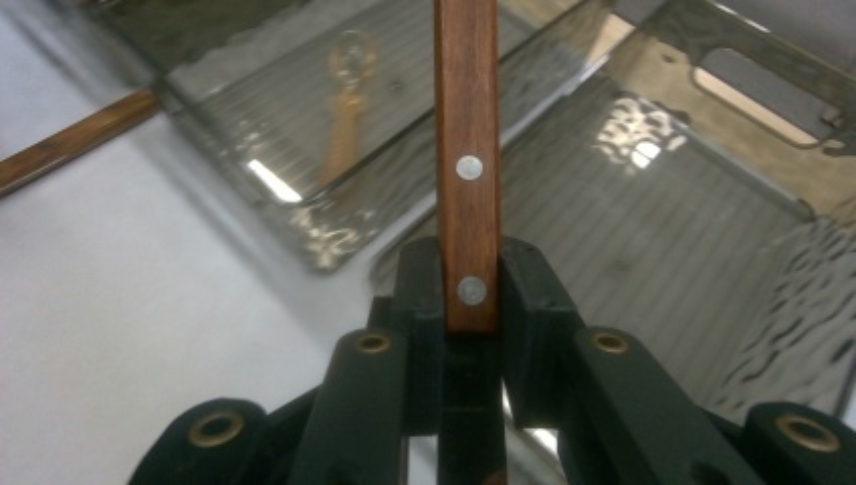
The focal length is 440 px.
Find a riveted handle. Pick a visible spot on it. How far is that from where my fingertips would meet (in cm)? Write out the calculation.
Where the fingertips would meet: pixel (462, 268), depth ≈ 11.2 cm
Riveted handle: pixel (465, 152), depth ≈ 9.3 cm
Ahead = object depth - fingertip depth = 9.3 - 11.2 = -1.9 cm
Right of the fingertips ≈ -0.1 cm
Down from the fingertips ≈ -2.6 cm
Straight-line distance = √(ahead² + right² + down²) = √((-1.9)² + (-0.1)² + (-2.6)²) = 3.2 cm
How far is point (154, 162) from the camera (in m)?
0.26
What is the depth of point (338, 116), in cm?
28.4
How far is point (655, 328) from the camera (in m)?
0.24
